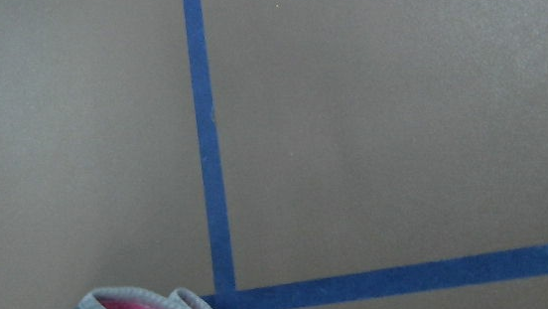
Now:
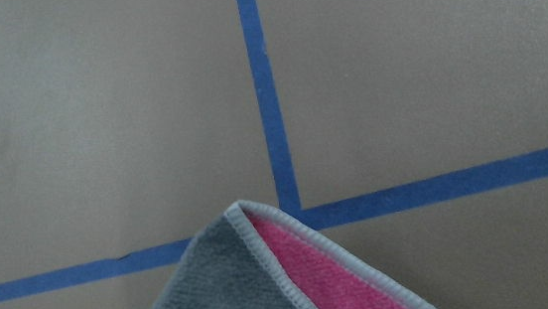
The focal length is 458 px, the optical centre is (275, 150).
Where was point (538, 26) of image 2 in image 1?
[480, 126]
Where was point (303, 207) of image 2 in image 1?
[238, 288]
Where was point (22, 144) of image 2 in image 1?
out of view
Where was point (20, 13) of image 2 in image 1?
out of view
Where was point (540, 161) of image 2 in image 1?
[473, 267]
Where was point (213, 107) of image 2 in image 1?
[157, 171]
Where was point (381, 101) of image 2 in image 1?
[323, 186]
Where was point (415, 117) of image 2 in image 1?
[355, 207]
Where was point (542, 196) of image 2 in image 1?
[472, 304]
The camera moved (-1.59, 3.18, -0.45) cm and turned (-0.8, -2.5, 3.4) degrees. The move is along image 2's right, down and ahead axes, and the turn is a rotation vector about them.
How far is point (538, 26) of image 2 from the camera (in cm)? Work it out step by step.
Match in image 1: (480, 126)
Lens distortion: small
Corrected for the turn = (480, 126) rotated by (0.8, 2.5, -3.4) degrees = (503, 106)
Parallax in y = 106 - 26 = 80 px
Pixels from centre = 106 - 150 = -44 px
Depth = (focal length × move down - pixels from centre × move ahead) / parallax = (458 × 3.18 - (-44) × (-0.45)) / 80 = (1456.44 - 19.8) / 80 = 1436.64 / 80 = 18.0 cm
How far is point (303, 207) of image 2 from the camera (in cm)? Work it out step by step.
Match in image 1: (238, 288)
Lens distortion: small
Corrected for the turn = (238, 288) rotated by (0.8, 2.5, -3.4) degrees = (266, 282)
Parallax in y = 282 - 207 = 75 px
Pixels from centre = 282 - 150 = 132 px
Depth = (focal length × move down - pixels from centre × move ahead) / parallax = (458 × 3.18 - 132 × (-0.45)) / 75 = (1456.44 - (-59.4)) / 75 = 1515.84 / 75 = 20.2 cm
